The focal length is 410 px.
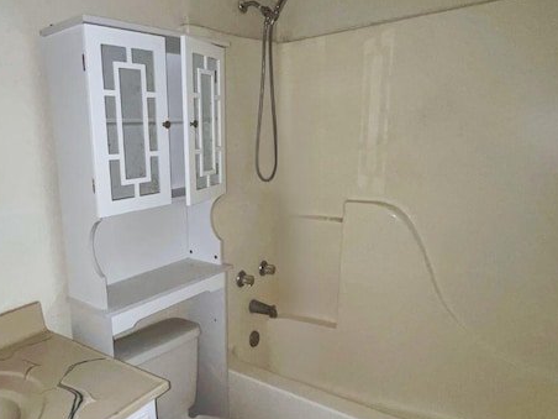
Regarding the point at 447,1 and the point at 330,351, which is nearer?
the point at 447,1

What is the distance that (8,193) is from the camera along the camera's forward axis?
1.08 metres

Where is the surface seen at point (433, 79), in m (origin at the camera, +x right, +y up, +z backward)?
(0.61, 0.51, -1.74)

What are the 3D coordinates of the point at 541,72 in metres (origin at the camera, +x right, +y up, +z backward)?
(0.91, 0.48, -1.58)

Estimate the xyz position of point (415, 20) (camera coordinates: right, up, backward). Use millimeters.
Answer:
(528, 739, -1737)

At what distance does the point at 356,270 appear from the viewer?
6.37ft

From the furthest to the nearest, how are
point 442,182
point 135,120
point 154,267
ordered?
point 442,182
point 154,267
point 135,120

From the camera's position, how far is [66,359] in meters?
1.03

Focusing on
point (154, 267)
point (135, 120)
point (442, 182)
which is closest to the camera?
point (135, 120)

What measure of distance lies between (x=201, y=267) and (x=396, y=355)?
991mm

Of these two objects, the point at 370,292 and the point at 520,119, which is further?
the point at 370,292

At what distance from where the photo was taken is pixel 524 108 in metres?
1.62

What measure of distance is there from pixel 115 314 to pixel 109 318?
0.8 inches

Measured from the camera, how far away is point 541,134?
160 centimetres

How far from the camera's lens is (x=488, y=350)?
1.74 meters

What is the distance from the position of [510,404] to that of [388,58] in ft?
4.87

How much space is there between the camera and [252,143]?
6.13 feet

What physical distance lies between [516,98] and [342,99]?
662 mm

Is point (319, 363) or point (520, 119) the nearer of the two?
point (520, 119)

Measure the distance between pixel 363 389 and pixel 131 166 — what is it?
4.91 feet

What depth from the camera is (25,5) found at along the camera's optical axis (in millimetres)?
1081

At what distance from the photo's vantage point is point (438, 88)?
5.71ft

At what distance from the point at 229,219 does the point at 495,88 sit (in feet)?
3.69
